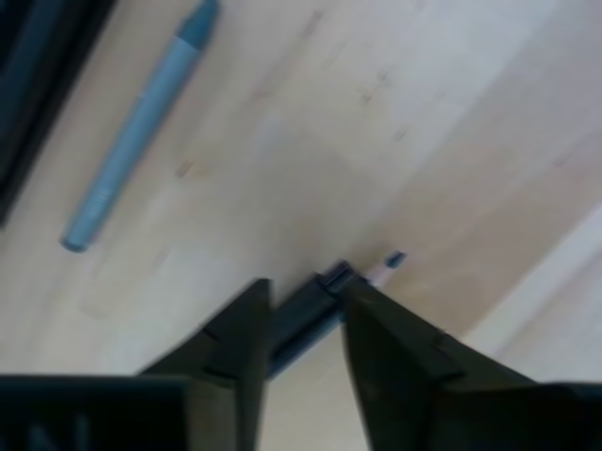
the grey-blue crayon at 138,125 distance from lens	116 millimetres
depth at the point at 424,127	117 millimetres
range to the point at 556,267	126 millimetres
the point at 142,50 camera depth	114 millimetres
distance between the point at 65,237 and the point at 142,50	63 millimetres
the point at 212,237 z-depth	129 millimetres
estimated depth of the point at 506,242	125 millimetres
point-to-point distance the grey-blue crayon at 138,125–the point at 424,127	82 millimetres
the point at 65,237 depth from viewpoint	125 millimetres
